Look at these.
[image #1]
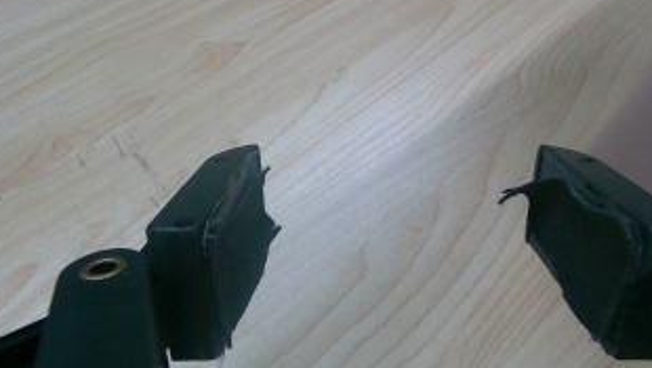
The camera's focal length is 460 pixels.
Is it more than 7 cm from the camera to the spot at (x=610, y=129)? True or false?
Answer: true
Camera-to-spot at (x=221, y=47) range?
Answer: 30 cm
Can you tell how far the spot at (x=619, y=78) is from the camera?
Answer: 28 cm
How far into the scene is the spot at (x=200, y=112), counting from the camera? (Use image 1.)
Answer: 28 cm
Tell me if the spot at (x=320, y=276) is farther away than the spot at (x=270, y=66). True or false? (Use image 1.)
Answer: false
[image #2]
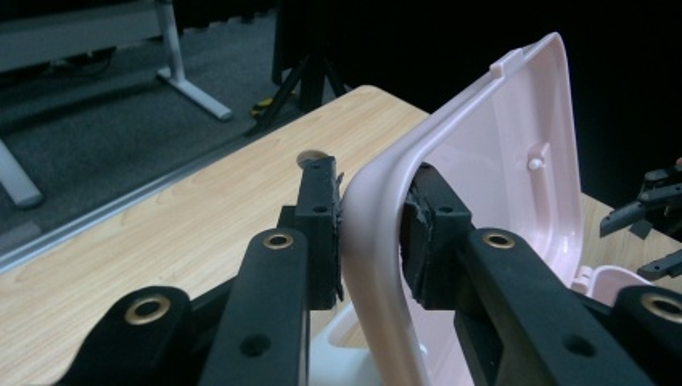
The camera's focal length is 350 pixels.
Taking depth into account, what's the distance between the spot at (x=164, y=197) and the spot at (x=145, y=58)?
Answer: 184 cm
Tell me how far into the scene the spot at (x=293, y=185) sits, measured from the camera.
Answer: 44 cm
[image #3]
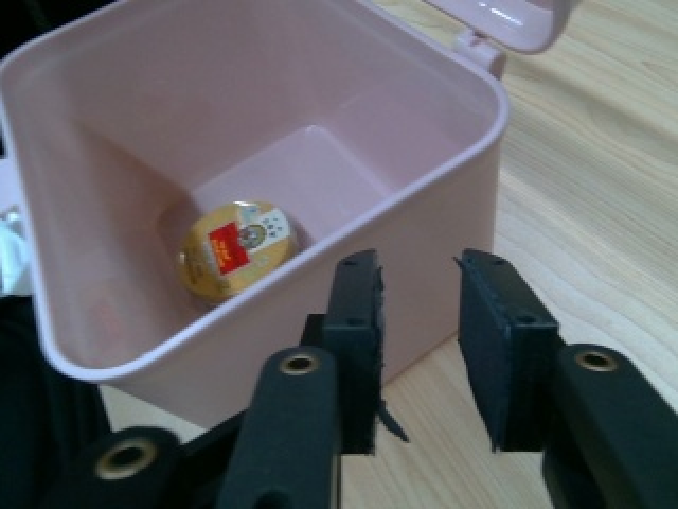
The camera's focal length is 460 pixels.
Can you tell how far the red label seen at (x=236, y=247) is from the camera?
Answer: 28 cm
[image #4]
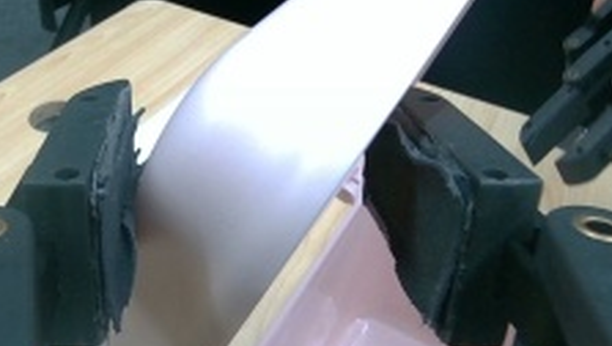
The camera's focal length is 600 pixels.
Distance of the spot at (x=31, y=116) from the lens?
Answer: 51 cm
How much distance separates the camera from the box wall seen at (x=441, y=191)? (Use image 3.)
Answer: 14 cm
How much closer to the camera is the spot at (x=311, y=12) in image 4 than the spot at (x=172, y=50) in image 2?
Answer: 145 cm
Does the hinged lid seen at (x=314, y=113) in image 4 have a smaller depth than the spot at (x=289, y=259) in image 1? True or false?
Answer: true
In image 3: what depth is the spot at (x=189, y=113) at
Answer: 31 cm
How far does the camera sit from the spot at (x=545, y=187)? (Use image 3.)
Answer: 27 cm
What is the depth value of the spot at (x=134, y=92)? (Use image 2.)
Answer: 164 cm
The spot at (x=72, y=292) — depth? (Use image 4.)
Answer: 8 cm
